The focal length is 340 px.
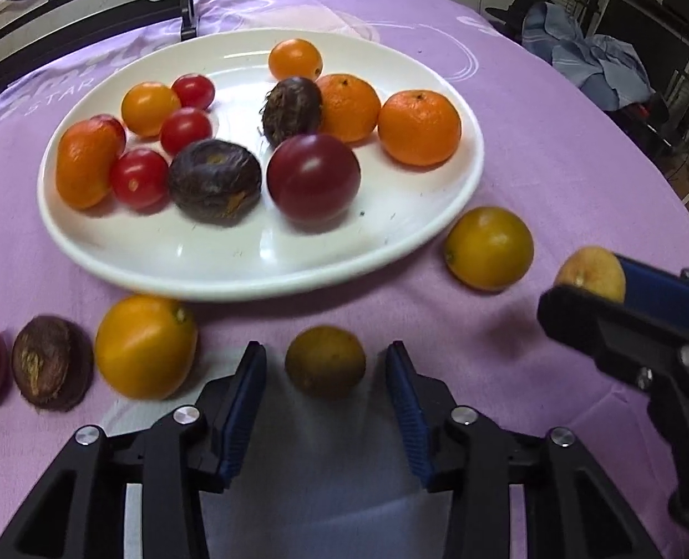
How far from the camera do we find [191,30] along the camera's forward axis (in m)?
0.26

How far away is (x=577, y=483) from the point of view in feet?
0.17

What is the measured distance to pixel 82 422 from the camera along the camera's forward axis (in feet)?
0.33

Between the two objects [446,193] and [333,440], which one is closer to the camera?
[333,440]

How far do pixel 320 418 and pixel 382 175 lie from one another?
123mm

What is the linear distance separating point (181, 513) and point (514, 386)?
13.0cm

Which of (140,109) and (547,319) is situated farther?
(140,109)

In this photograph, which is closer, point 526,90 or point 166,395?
point 166,395

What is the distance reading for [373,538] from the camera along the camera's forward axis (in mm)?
94

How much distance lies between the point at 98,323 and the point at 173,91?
14.2cm

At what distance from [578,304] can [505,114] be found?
0.727ft

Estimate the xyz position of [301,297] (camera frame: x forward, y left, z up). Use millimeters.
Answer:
(139, 18, -7)

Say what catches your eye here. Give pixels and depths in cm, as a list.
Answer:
- yellow-orange fruit [489,246]: 13.1 cm
- wrinkled brown fruit [51,362]: 9.3 cm
- small brown-green fruit [324,360]: 10.8 cm
- orange fruit [144,345]: 8.9 cm
- white oval plate [198,257]: 13.5 cm
- pale yellow fruit [588,270]: 8.2 cm

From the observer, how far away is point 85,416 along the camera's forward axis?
101mm

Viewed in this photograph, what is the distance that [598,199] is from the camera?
0.642 ft

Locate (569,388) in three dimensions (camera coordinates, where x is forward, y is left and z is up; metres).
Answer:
(0.128, -0.105, -0.051)

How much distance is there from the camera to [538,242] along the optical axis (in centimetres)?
16.9

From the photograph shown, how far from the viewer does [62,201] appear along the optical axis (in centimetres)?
11.9
